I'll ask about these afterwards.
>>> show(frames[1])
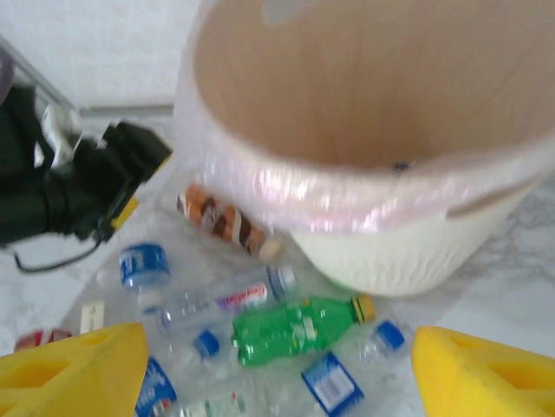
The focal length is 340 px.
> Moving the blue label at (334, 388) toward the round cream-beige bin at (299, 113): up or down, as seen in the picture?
up
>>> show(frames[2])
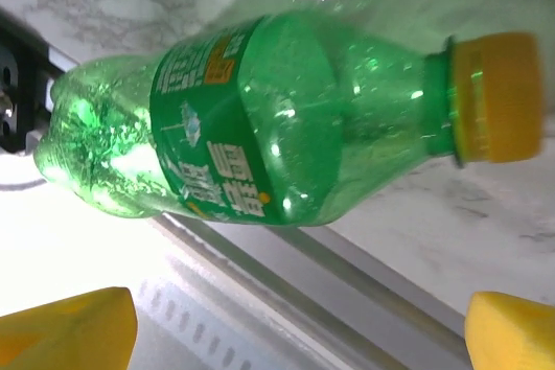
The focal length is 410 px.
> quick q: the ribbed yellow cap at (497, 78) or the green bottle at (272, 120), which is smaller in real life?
ribbed yellow cap
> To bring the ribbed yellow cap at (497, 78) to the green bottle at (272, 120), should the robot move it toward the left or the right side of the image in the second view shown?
left
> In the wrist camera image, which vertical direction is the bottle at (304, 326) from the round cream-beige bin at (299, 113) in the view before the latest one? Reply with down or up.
down
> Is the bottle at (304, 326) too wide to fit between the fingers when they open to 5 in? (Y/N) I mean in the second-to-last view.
N
